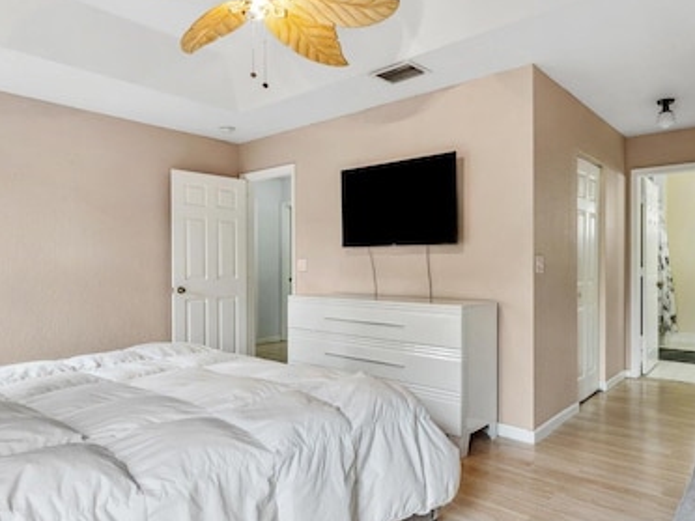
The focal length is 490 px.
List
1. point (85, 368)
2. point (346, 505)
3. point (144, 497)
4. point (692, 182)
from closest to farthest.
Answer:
point (144, 497), point (346, 505), point (85, 368), point (692, 182)

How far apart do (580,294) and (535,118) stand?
155cm

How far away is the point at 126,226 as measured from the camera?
4351 millimetres

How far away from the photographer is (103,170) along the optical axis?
4229 mm

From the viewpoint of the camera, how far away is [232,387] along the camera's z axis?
1.82 meters

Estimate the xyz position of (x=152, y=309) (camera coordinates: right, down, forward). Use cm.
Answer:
(-165, 43, 447)

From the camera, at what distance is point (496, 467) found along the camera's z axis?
2664 mm

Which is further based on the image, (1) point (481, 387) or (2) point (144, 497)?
(1) point (481, 387)

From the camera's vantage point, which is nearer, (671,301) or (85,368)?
(85,368)

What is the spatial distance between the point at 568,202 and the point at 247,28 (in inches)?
98.6

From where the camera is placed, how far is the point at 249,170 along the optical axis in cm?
506

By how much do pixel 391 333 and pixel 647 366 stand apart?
3.21 metres

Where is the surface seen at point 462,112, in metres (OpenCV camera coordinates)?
(0.80, -1.00, 3.31)

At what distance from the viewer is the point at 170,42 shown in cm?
347

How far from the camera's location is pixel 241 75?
3.91 metres

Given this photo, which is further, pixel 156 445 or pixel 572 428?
pixel 572 428

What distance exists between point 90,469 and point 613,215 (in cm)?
445

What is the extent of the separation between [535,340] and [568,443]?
0.69 metres

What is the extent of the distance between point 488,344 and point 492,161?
1188 millimetres

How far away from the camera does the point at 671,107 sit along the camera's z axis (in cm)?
353

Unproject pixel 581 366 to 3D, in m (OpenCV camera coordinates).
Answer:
(1.89, 0.86, 3.76)

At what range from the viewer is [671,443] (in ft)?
9.37

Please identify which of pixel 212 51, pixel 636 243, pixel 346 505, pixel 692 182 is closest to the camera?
pixel 346 505
